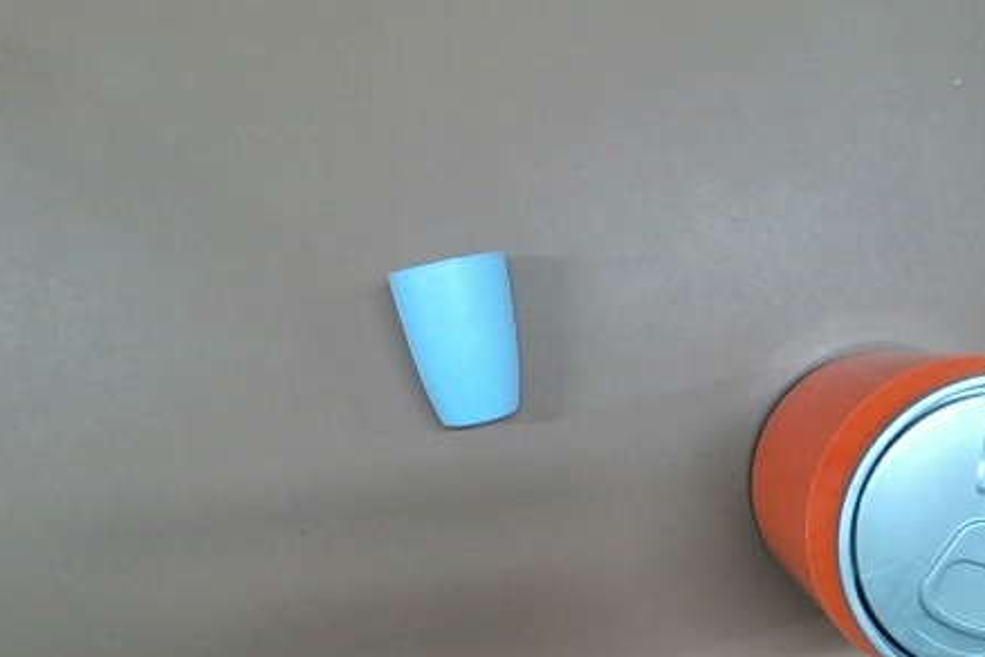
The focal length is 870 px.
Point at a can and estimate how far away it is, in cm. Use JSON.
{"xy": [968, 505], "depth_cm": 42.4}
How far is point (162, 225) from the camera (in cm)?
60.0
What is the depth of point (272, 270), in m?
0.605
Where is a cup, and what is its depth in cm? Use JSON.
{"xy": [454, 303], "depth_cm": 54.4}
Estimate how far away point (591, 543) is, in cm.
63.2
